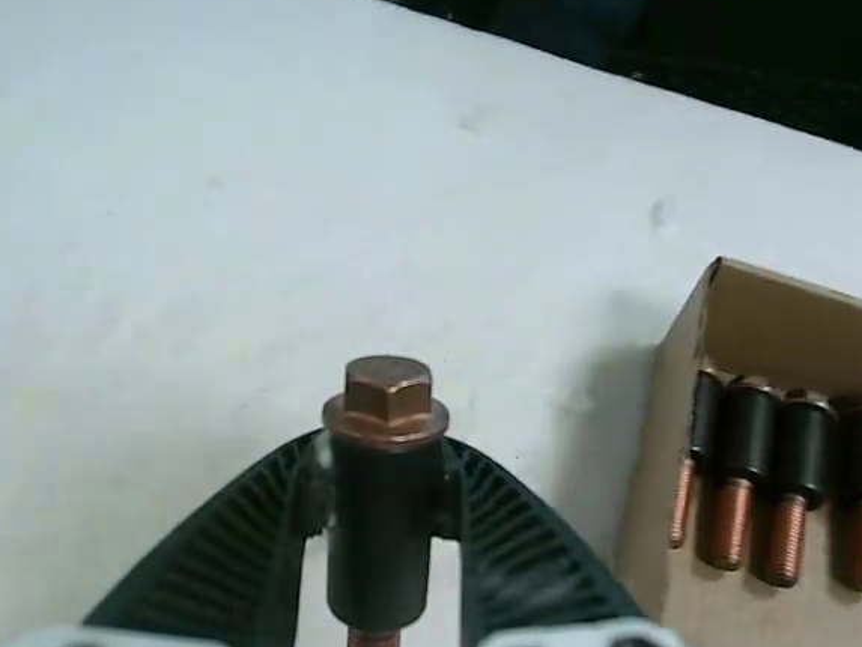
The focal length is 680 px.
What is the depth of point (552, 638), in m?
0.079
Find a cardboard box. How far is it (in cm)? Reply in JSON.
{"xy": [802, 640], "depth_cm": 21.0}
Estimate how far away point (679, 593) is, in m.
0.217
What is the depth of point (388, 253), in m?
0.300
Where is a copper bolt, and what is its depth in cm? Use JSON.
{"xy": [734, 497], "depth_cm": 22.7}
